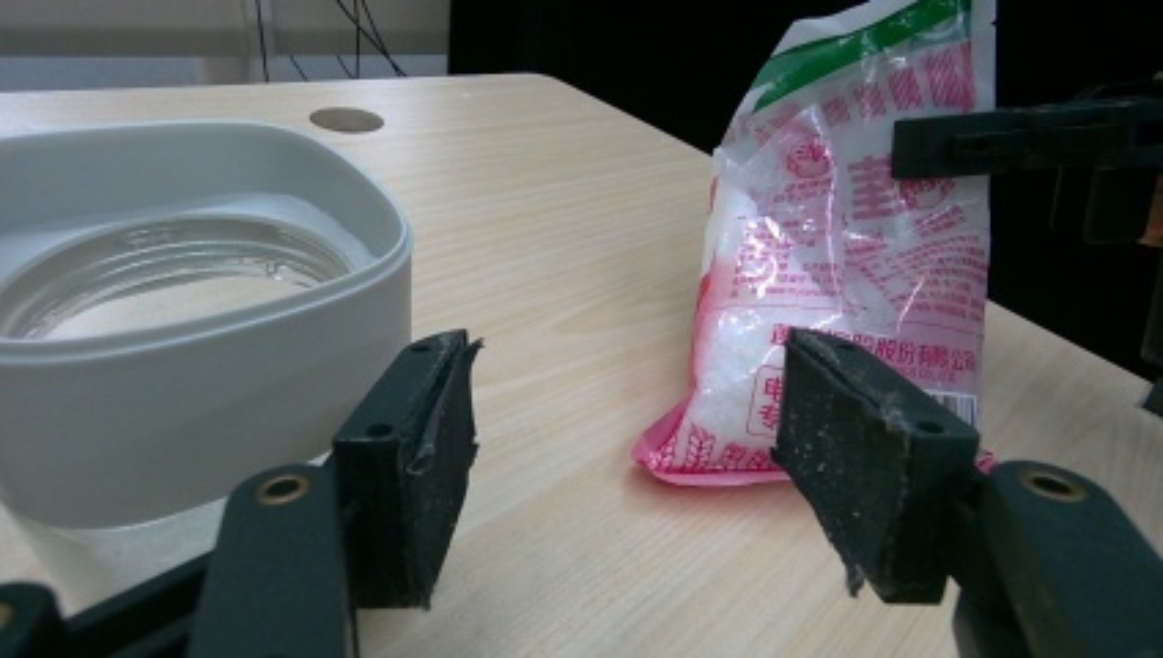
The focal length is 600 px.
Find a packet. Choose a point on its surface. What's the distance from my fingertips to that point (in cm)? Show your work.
Where the fingertips would meet: at (632, 368), depth ≈ 11.4 cm
Packet: at (846, 253), depth ≈ 23.4 cm
Forward = object depth - fingertip depth = 23.4 - 11.4 = 12.0 cm
Right of the fingertips ≈ 9.5 cm
Down from the fingertips ≈ -3.7 cm
Straight-line distance = √(forward² + right² + down²) = √(12.0² + 9.5² + (-3.7)²) = 15.7 cm
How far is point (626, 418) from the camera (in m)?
0.235
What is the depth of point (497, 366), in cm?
24.3
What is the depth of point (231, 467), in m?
0.098
